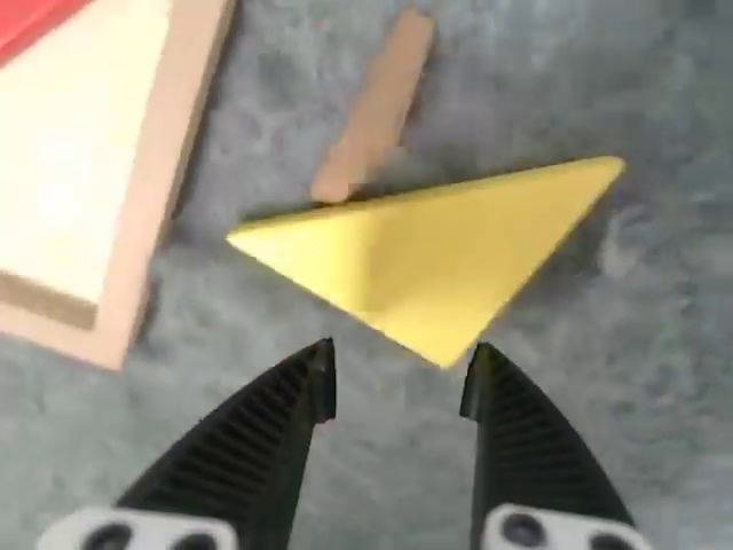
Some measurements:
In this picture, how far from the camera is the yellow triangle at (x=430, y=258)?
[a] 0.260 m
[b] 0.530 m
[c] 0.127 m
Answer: c
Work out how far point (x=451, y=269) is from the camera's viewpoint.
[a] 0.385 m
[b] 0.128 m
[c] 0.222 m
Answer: b
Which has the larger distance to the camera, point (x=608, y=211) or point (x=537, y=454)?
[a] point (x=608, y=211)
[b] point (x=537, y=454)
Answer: a
